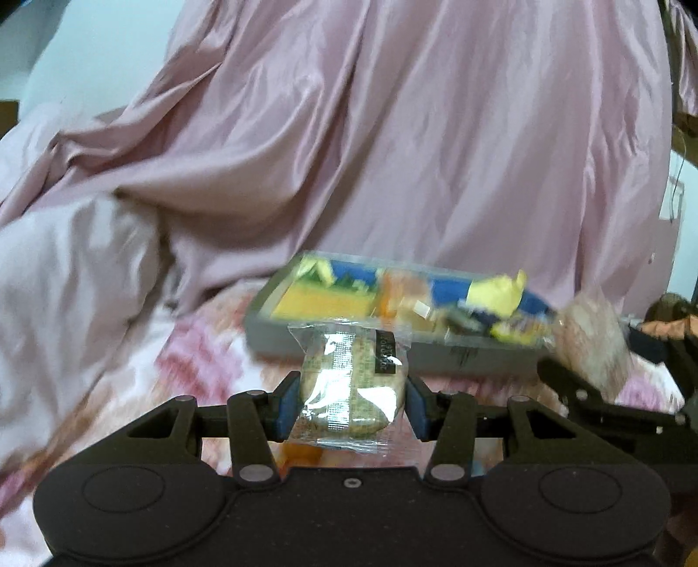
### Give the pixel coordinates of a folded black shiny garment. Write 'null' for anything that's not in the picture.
null

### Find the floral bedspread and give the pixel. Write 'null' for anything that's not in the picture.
column 196, row 362

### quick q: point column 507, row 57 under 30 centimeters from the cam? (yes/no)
No

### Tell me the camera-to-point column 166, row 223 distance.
35 centimeters

